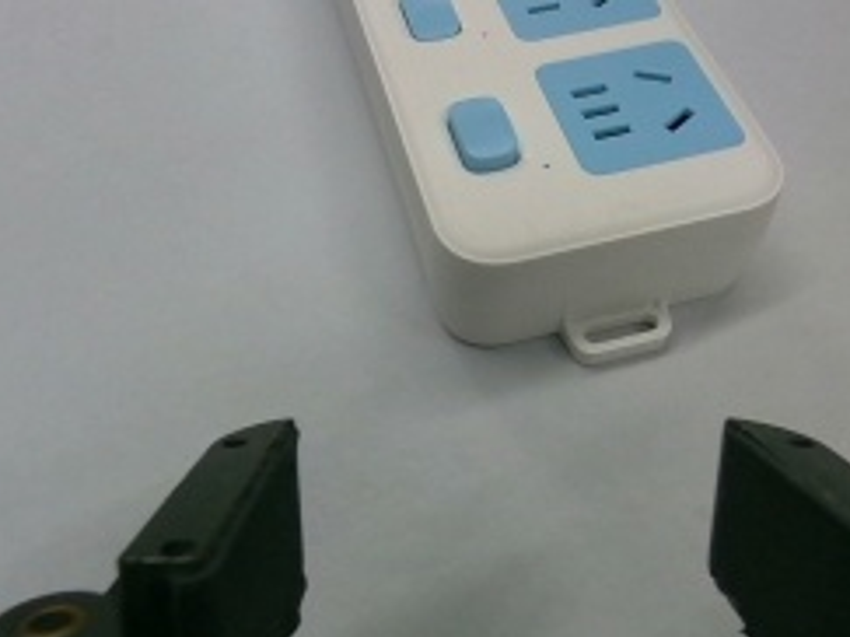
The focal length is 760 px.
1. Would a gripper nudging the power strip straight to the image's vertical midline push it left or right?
Left
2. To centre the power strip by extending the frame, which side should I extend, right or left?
Right
